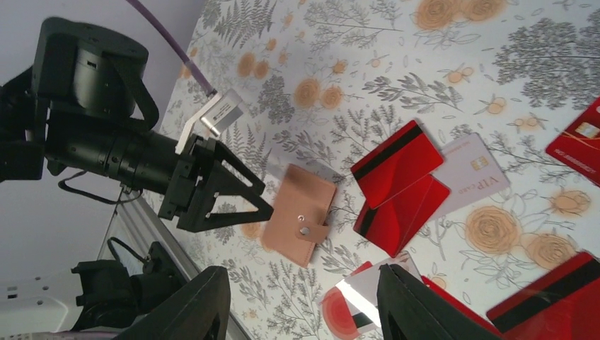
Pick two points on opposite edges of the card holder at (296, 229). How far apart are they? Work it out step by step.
Physical span ~ 10.6 cm
Edge pixels: (286, 256), (317, 176)
Span in the image = sqrt((317 - 286)**2 + (256 - 176)**2) = 86 px
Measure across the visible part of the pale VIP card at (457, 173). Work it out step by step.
Physical span ~ 5.7 cm
Edge pixels: (445, 145), (470, 203)
Span in the image = sqrt((470 - 445)**2 + (203 - 145)**2) = 63 px
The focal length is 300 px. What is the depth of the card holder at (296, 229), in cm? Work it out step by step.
Distance = focal length * physical span / span in the image = 300 * 10.6 / 86 = 37.0 cm
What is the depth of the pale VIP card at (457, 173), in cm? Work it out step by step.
Distance = focal length * physical span / span in the image = 300 * 5.7 / 63 = 27.1 cm
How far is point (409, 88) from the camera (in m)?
0.312
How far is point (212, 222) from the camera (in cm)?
28.5
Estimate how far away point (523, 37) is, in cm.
25.5
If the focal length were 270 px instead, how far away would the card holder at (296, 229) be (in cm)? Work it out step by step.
Distance = focal length * physical span / span in the image = 270 * 10.6 / 86 = 33.3 cm
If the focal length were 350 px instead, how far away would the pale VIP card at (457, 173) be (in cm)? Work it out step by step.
Distance = focal length * physical span / span in the image = 350 * 5.7 / 63 = 31.7 cm
